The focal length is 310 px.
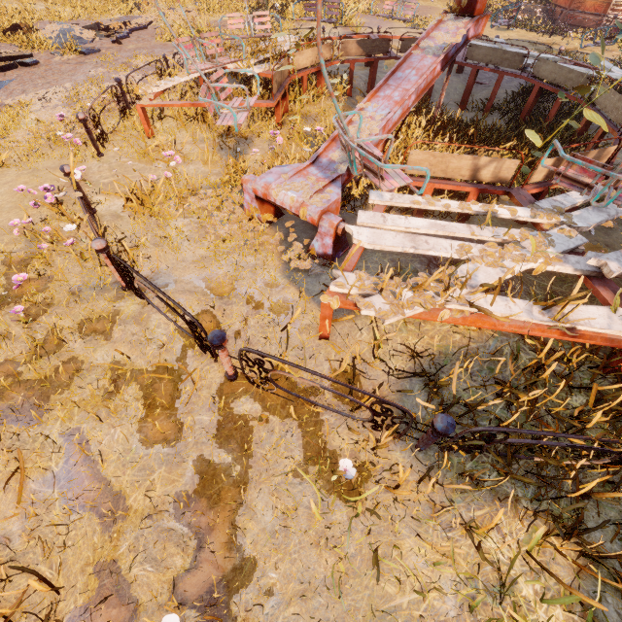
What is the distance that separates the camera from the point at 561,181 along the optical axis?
11.4 feet

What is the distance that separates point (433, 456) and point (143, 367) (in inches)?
121

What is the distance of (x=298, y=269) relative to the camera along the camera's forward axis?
14.4 ft

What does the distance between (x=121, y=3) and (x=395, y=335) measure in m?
22.6

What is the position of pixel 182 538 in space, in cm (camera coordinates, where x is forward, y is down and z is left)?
(253, 185, 105)

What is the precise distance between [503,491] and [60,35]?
59.0 ft

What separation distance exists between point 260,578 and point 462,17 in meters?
8.36

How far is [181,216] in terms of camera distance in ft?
16.6

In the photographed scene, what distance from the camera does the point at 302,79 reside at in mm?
7824

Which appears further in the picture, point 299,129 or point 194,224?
point 299,129

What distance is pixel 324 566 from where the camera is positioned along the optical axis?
92.2 inches

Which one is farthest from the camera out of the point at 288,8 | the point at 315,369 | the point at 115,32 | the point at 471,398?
the point at 288,8

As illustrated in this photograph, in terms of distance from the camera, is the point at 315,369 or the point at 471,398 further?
the point at 315,369

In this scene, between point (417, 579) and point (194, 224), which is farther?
point (194, 224)

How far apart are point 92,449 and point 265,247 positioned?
3.16m

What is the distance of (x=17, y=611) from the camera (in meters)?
2.26

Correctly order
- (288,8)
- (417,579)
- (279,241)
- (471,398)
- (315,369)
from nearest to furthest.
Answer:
(417,579)
(471,398)
(315,369)
(279,241)
(288,8)

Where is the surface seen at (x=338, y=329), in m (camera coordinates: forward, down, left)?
(3.79, 0.23, -0.34)

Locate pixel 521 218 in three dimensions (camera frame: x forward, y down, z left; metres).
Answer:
(4.02, -1.20, -2.72)

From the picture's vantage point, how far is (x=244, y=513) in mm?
2627

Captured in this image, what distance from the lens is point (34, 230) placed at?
186 inches

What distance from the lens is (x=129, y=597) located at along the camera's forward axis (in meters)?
2.23

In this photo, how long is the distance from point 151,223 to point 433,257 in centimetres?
436
